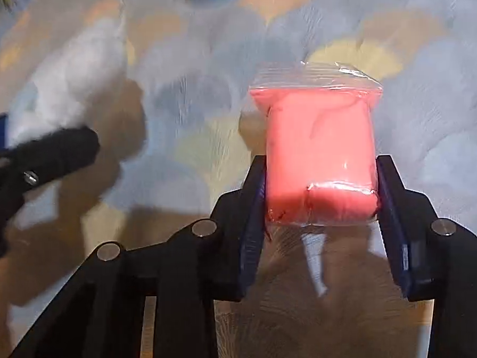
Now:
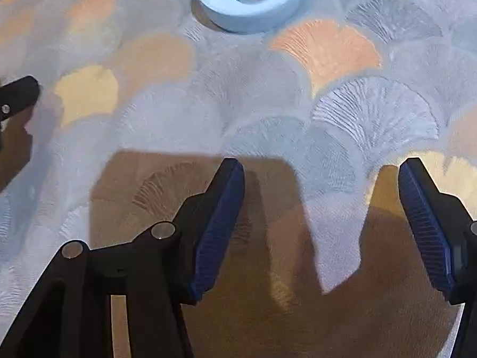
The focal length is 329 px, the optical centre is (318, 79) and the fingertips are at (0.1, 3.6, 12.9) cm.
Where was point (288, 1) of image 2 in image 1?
out of view
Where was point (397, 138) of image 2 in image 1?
[323, 37]
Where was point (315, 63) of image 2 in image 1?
[267, 7]
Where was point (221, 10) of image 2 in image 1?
out of view
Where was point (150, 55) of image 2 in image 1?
[155, 26]
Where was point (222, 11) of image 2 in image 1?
out of view
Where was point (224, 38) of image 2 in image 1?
[204, 6]
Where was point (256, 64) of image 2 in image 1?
[227, 15]
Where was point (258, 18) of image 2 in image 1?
out of view
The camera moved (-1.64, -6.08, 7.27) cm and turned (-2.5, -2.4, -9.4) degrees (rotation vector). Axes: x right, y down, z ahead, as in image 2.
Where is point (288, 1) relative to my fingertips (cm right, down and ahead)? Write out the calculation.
Match in image 1: out of view, so can't triangulate
Depth by eye: about 17.4 cm
Right of the camera = (x - centre x) * depth / focal length = (288 - 318) * 17.4 / 329 = -1.6 cm
Down from the camera = (y - centre y) * depth / focal length = (1 - 79) * 17.4 / 329 = -4.1 cm
From the fingertips = (right, down, depth) - fingertips = (-1.6, -4.1, 17.4) - (0.1, 3.6, 12.9) = (-1.7, -7.7, 4.5) cm
Is that point where the fingertips would close? no
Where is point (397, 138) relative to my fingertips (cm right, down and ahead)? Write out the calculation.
Match in image 1: (323, 37)
Lens distortion: small
With the camera's turn undone = (323, 37) rotated by (2.5, 2.4, 9.4) degrees = (345, 25)
Disparity in y = 25 - 138 = -113 px
Pixels from centre = 25 - 79 = -54 px
Depth = (focal length * move down - pixels from centre * move ahead) / disparity = (329 * (-6.08) - (-54) * 7.27) / (-113) = (-2000.32 - (-392.58)) / (-113) = -1607.74 / (-113) = 14.2 cm
Right of the camera = (x - centre x) * depth / focal length = (397 - 318) * 14.2 / 329 = 3.4 cm
Down from the camera = (y - centre y) * depth / focal length = (138 - 79) * 14.2 / 329 = 2.5 cm
From the fingertips = (right, down, depth) - fingertips = (3.4, 2.5, 14.2) - (0.1, 3.6, 12.9) = (3.3, -1.1, 1.3) cm
Is that point where the fingertips would close? maybe
